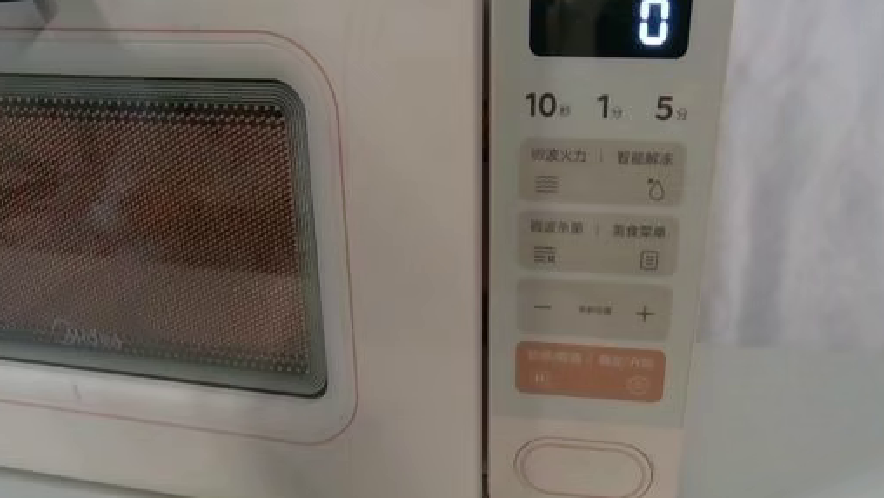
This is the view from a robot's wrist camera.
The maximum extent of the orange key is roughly 59 mm.
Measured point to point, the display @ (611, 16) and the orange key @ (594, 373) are 132 mm apart.
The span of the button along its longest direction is 58 mm.
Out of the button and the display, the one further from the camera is the button.
